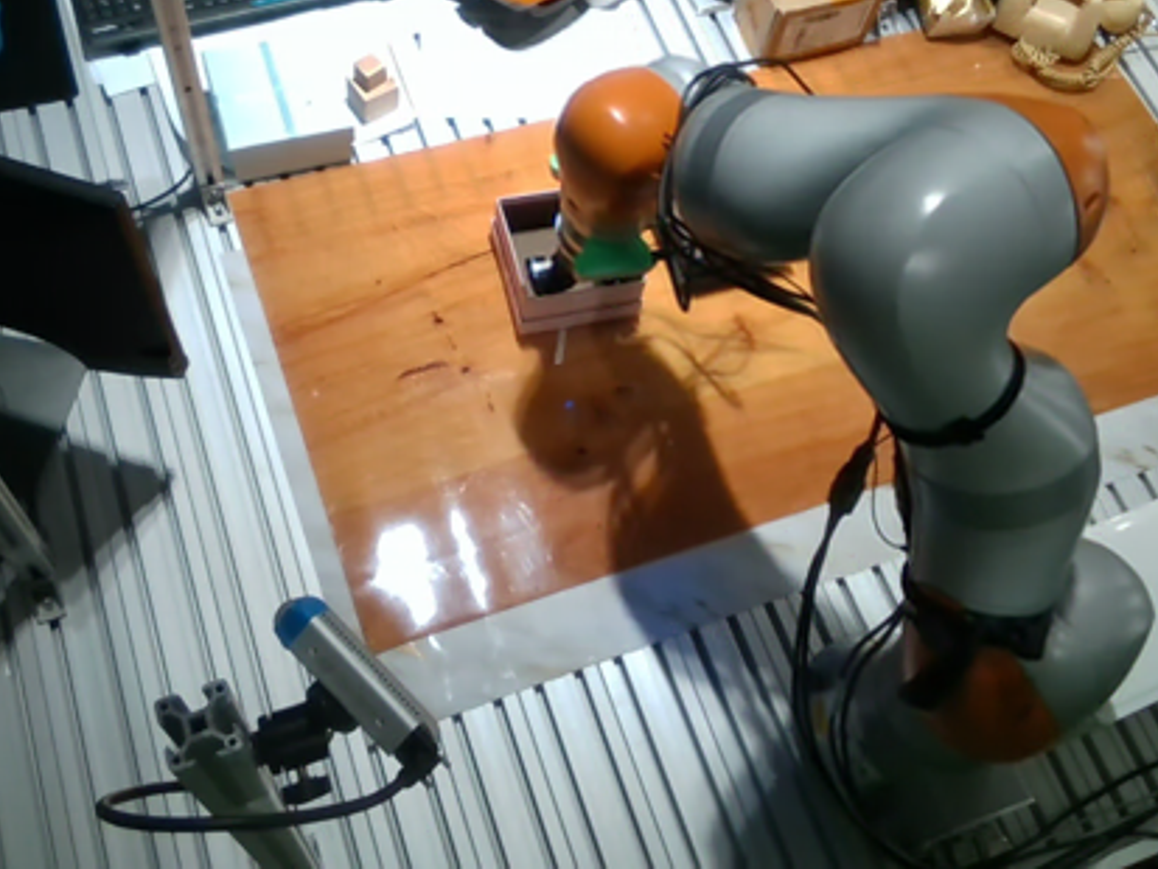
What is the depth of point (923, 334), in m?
0.790
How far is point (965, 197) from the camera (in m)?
0.777
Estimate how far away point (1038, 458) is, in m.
0.864
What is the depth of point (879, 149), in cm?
89.8
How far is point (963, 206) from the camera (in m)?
0.776
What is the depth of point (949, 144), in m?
0.809
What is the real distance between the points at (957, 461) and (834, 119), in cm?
25.9
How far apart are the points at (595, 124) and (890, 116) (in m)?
0.277
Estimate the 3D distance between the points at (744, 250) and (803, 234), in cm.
5.3
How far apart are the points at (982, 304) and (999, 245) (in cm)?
3.8
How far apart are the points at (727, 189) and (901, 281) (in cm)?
21.1
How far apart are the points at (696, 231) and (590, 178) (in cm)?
15.0
